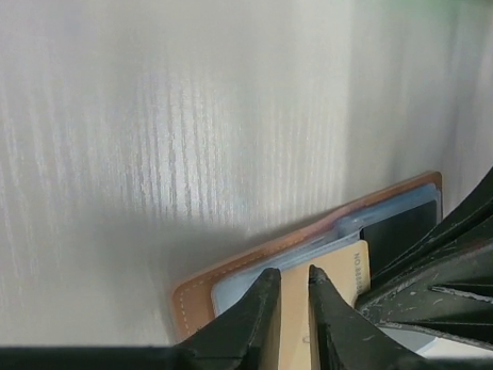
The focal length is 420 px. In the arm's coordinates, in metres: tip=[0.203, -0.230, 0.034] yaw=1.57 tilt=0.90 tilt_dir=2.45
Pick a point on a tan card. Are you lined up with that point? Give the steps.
Tan card: at (345, 266)
Spot straight below the gripper: (259, 263)
Offset right in the picture ≈ 0.039 m
Offset up in the picture ≈ -0.007 m
Picture right, in the arm's axes = (cos(yaw), sin(yaw)) = (cos(1.57), sin(1.57)) = (0.001, 1.000)
Picture up, in the arm's axes = (-sin(yaw), cos(yaw)) = (-1.000, 0.001)
Move = offset right × picture right + offset up × picture up = 0.039 × (0.001, 1.000) + (-0.007) × (-1.000, 0.001) = (0.007, 0.039) m
Goal = tip + move = (0.203, -0.230) + (0.007, 0.039) = (0.210, -0.191) m
Length of the move = √(0.007² + 0.039²) = 0.040 m
Lined up (within 0.02 m)? 0.040 ≥ 0.02, so no
